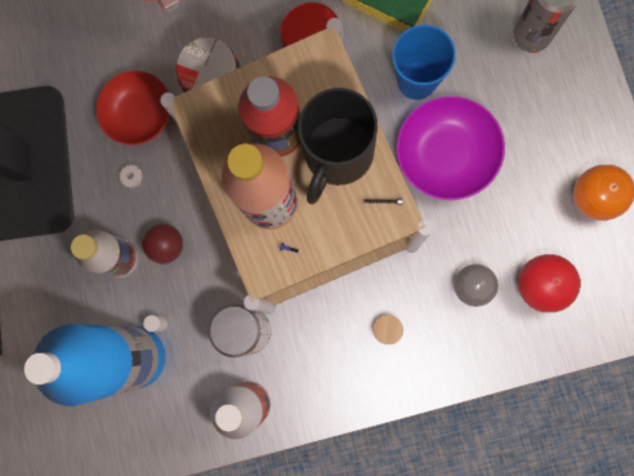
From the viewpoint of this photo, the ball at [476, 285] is 91 centimetres away.
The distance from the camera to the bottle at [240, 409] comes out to 81 centimetres.
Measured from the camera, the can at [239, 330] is 85 centimetres away.
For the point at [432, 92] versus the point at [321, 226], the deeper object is the point at [432, 92].
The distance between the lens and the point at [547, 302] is 90 centimetres.
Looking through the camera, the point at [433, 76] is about 101 centimetres away.
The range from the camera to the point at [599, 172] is 92 centimetres.
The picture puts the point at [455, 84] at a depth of 101 centimetres.
